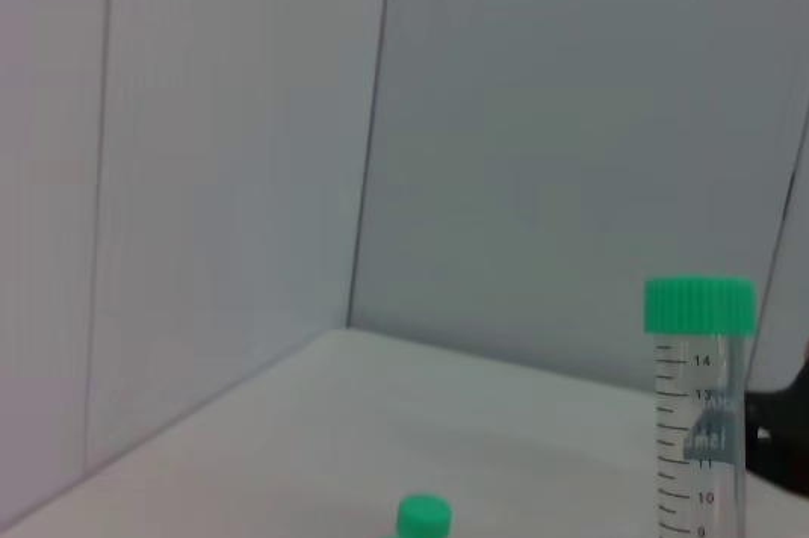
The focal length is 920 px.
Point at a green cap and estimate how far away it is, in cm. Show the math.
Location: (421, 514)
Opposite edges: (396, 519), (451, 519)
Size in pixels = 451 - 396 = 55 px
Actual size: about 2.1 cm
Distance = focal length * actual size / size in pixels = 920 * 2.1 / 55 = 35.1 cm
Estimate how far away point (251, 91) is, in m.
0.616
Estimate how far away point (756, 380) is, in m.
0.840
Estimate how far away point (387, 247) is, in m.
0.873
